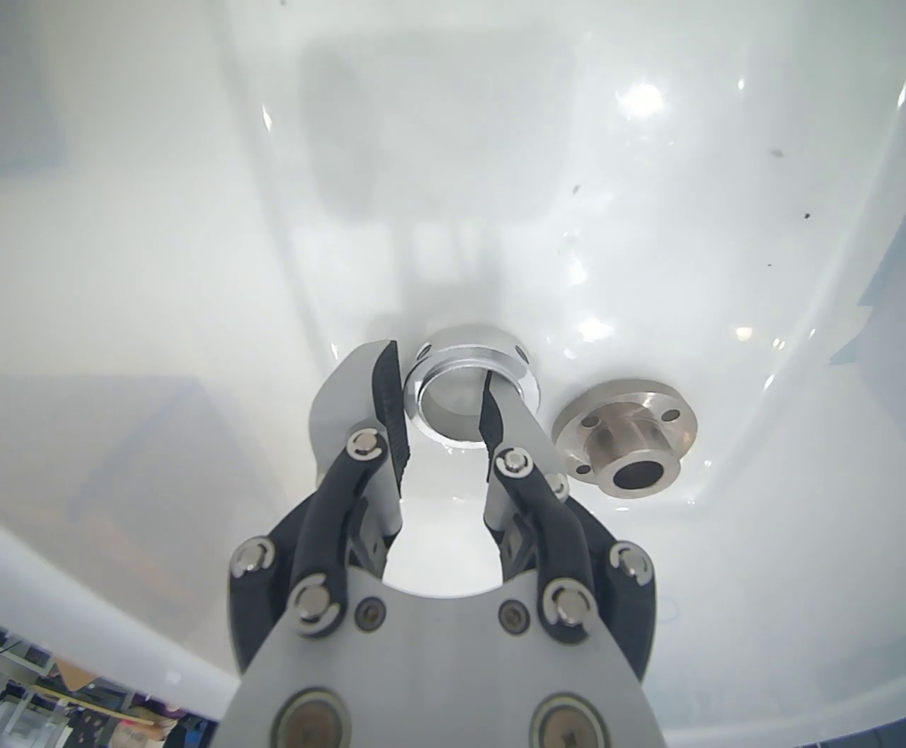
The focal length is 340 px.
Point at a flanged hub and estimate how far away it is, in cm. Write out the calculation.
Location: (627, 431)
Edge pixels: (598, 487), (647, 380)
Apparent span = sqrt((647 - 598)^2 + (487 - 380)^2) = 118 px
Physical span: about 4.6 cm
Depth = focal length * physical span / apparent span = 340 * 4.6 / 118 = 13.3 cm
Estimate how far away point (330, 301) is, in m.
0.119
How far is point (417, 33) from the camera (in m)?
0.076
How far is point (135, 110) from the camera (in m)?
0.087
